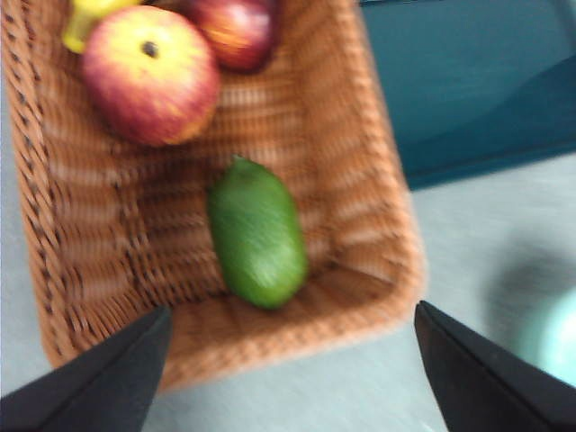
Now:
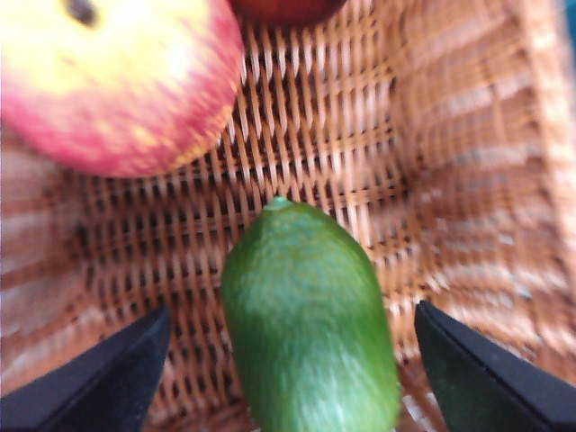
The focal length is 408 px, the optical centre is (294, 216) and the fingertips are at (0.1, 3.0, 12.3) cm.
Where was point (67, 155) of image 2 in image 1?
[135, 119]
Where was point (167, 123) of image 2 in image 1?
[186, 106]
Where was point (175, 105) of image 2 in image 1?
[191, 97]
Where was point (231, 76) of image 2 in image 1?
[216, 89]
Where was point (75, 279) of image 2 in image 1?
[113, 213]
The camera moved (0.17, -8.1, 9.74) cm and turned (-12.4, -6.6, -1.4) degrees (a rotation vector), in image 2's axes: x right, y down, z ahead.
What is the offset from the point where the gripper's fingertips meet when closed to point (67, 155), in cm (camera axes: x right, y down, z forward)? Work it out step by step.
Match in image 1: (135, 119)
Lens distortion: small
With the camera's turn undone = (135, 119) rotated by (12.4, 6.6, 1.4) degrees = (181, 21)
Parallax in y = 21 - 155 = -134 px
Pixels from centre = 21 - 216 = -195 px
Depth = (focal length * move down - pixels from centre * move ahead) / parallax = (408 * (-8.1) - (-195) * 9.74) / (-134) = (-3304.8 - (-1899.3)) / (-134) = -1405.5 / (-134) = 10.5 cm
Right of the camera = (x - centre x) * depth / focal length = (67 - 294) * 10.5 / 408 = -5.8 cm
Down from the camera = (y - centre y) * depth / focal length = (155 - 216) * 10.5 / 408 = -1.6 cm
From the fingertips = (right, down, depth) - fingertips = (-5.8, -1.6, 10.5) - (0.1, 3.0, 12.3) = (-5.9, -4.6, -1.8) cm
Is that point where the fingertips would close? no
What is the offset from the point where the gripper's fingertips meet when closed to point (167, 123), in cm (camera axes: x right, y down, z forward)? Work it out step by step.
Match in image 1: (186, 106)
Lens distortion: small
With the camera's turn undone = (186, 106) rotated by (12.4, 6.6, 1.4) degrees = (232, 5)
Parallax in y = 5 - 123 = -118 px
Pixels from centre = 5 - 216 = -211 px
Depth = (focal length * move down - pixels from centre * move ahead) / parallax = (408 * (-8.1) - (-211) * 9.74) / (-118) = (-3304.8 - (-2055.14)) / (-118) = -1249.66 / (-118) = 10.6 cm
Right of the camera = (x - centre x) * depth / focal length = (167 - 294) * 10.6 / 408 = -3.3 cm
Down from the camera = (y - centre y) * depth / focal length = (123 - 216) * 10.6 / 408 = -2.4 cm
From the fingertips = (right, down, depth) - fingertips = (-3.3, -2.4, 10.6) - (0.1, 3.0, 12.3) = (-3.4, -5.4, -1.7) cm
Is that point where the fingertips would close? no
